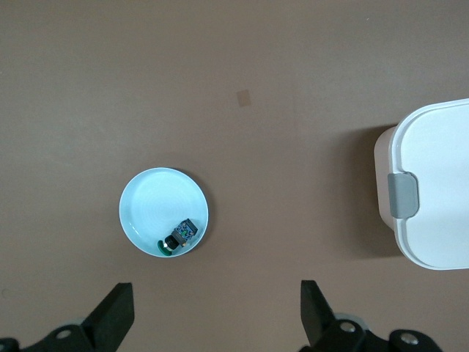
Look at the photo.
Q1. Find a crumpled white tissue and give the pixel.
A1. Crumpled white tissue not visible

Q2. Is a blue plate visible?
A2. Yes

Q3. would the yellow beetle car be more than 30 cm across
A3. No yellow beetle car in view

